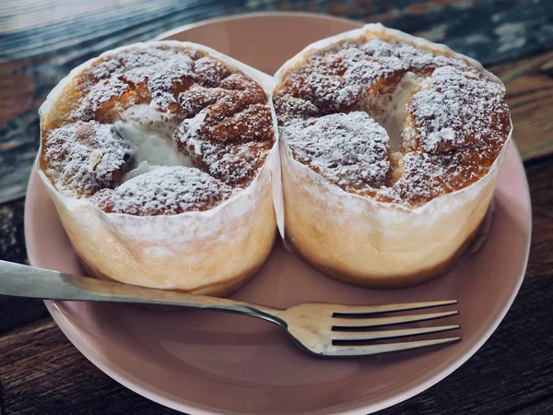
Quick one: is the round pastry at pixel <387, 153> under 0.11m wide? Write 1 for yes and 0 for no.
Answer: 1
Give me the longest visible dimension of the fork tine at pixel <384, 347>. Answer in a sentence.
Answer: The length of the fork tine at pixel <384, 347> is about 0.045m.
How wide is the paper baking wrapper at pixel <372, 221> from the gripper's point of view? Answer in a sentence.
Answer: From the image, the width of the paper baking wrapper at pixel <372, 221> is estimated at 0.084m.
How far apart, point to point, are the paper baking wrapper at pixel <372, 221> and the fork tine at pixel <384, 347>? Answer in a sentence.
Answer: The direct distance between the paper baking wrapper at pixel <372, 221> and the fork tine at pixel <384, 347> works out to 0.042m.
How far away does the paper baking wrapper at pixel <372, 221> sit from the point where this was shot? Answer in a sentence.
Answer: The camera depth at the paper baking wrapper at pixel <372, 221> is 0.294m.
